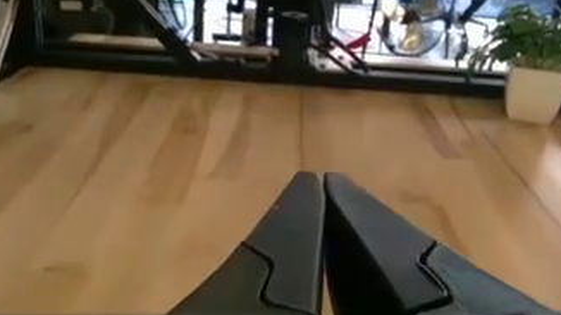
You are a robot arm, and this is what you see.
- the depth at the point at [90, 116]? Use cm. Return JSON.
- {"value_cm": 60.9}
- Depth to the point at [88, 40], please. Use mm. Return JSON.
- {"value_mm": 817}
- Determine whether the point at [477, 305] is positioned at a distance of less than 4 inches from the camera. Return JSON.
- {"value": true}
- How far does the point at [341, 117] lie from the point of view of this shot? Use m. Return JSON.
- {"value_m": 0.657}
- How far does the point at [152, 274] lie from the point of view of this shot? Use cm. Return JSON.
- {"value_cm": 37.5}
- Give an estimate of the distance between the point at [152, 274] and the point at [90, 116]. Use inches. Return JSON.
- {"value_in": 11.5}
